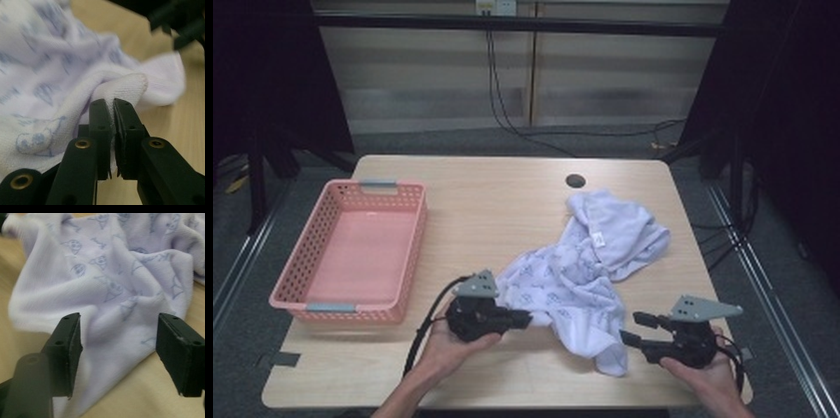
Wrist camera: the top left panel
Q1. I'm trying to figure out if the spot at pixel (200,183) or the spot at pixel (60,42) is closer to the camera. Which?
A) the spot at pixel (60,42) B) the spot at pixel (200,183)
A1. B

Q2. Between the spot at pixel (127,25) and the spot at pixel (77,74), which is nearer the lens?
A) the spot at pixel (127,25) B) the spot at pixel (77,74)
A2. B

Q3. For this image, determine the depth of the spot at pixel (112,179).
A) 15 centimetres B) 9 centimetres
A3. A

